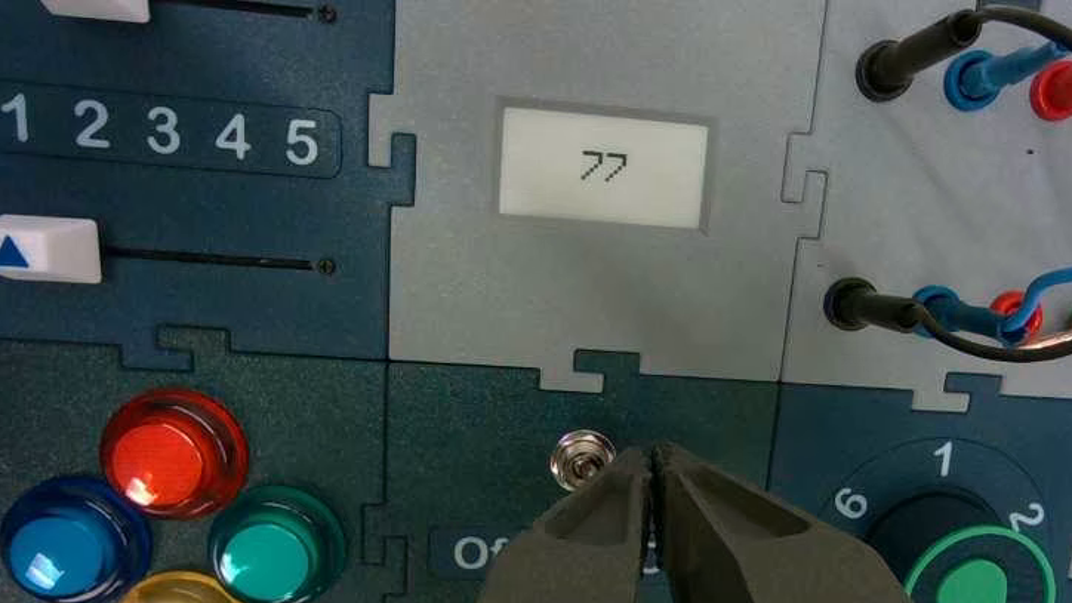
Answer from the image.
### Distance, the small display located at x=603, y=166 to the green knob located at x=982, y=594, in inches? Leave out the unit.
5.5

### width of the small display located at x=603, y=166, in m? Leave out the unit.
0.024

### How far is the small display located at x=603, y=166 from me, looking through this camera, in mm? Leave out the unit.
151

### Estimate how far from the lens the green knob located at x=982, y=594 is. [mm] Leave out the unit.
155

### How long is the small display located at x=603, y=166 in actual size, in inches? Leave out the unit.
1.9

